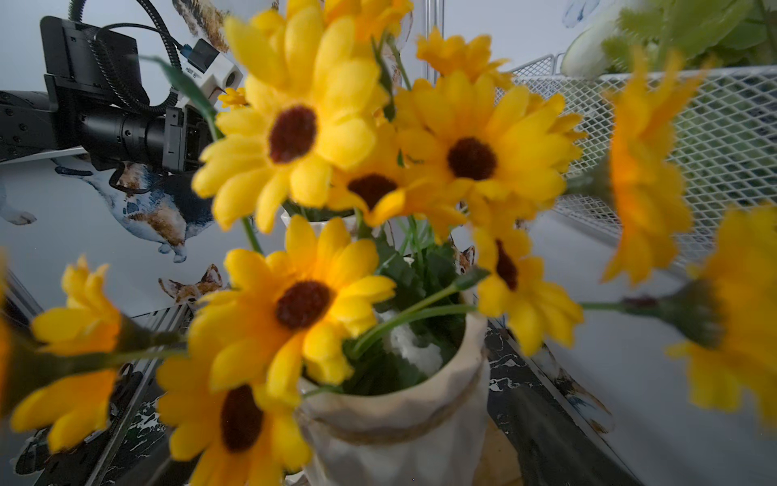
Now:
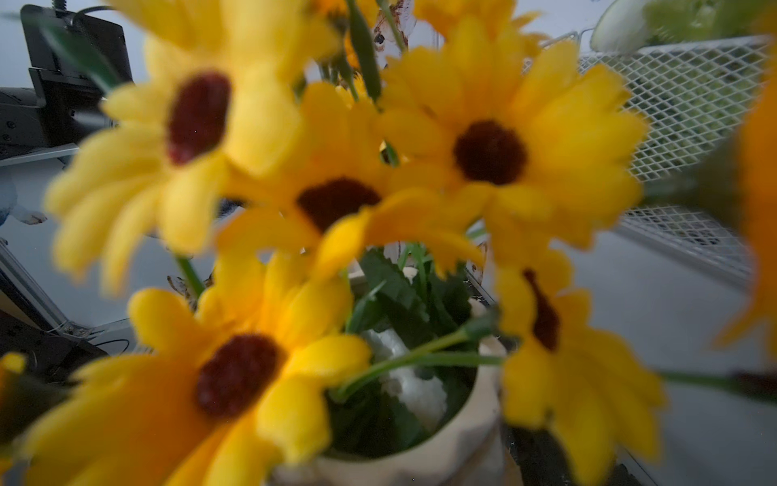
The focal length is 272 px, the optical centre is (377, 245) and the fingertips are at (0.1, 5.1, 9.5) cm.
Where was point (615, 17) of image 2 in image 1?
[579, 49]
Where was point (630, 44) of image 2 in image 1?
[593, 71]
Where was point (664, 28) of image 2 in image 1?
[619, 60]
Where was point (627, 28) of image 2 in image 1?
[590, 59]
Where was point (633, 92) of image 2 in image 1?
[597, 111]
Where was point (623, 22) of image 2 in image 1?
[586, 53]
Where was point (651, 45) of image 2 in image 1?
[610, 73]
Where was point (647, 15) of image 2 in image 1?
[605, 49]
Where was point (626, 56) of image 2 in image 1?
[590, 81]
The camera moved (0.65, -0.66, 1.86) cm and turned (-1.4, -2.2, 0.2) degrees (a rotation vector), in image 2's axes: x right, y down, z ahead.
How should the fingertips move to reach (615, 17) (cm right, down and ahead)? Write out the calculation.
Same point in image 1: (579, 49)
Lens distortion: small
Without the rotation = (579, 49) rotated by (1.4, 2.2, -0.2) degrees = (599, 32)
Parallax in x = 599 - 615 = -16 px
Pixels from centre = 599 - 377 = 222 px
Depth = (focal length × move right - pixels from centre × move ahead) / parallax = (272 × 0.65 - 222 × 1.86) / (-16) = (176.8 - 412.92) / (-16) = -236.12 / (-16) = 14.8 cm
Right of the camera ≈ 13.0 cm
Down from the camera ≈ -11.6 cm
From the fingertips = (right, down, depth) - fingertips = (13.0, -11.6, 14.8) - (0.1, 5.1, 9.5) = (12.9, -16.7, 5.3) cm
Would closing now pinch that exact spot? no
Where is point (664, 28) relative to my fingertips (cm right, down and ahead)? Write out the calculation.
Same point in image 1: (619, 60)
Lens distortion: small
Without the rotation = (619, 60) rotated by (1.4, 2.2, -0.2) degrees = (642, 42)
Parallax in x = 642 - 664 = -22 px
Pixels from centre = 642 - 377 = 265 px
Depth = (focal length × move right - pixels from centre × move ahead) / parallax = (272 × 0.65 - 265 × 1.86) / (-22) = (176.8 - 492.9) / (-22) = -316.1 / (-22) = 14.4 cm
Right of the camera ≈ 15.3 cm
Down from the camera ≈ -10.7 cm
From the fingertips = (right, down, depth) - fingertips = (15.3, -10.7, 14.4) - (0.1, 5.1, 9.5) = (15.2, -15.8, 4.9) cm
Would closing now pinch that exact spot? no
